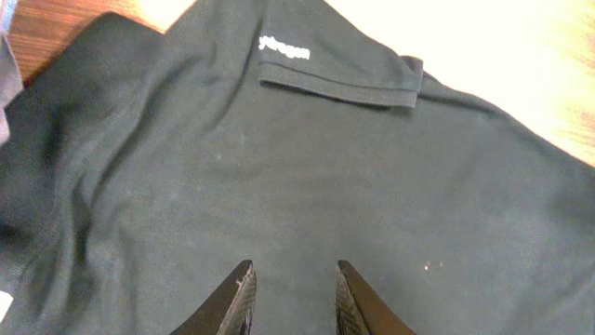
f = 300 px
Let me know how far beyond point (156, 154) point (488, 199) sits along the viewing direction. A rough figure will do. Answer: Estimated 0.11 m.
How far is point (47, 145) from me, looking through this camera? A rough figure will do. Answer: It's roughly 0.19 m from the lens.
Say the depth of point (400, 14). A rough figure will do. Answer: 0.32 m.
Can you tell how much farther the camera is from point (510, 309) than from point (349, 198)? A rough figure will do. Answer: It's 0.05 m deeper.
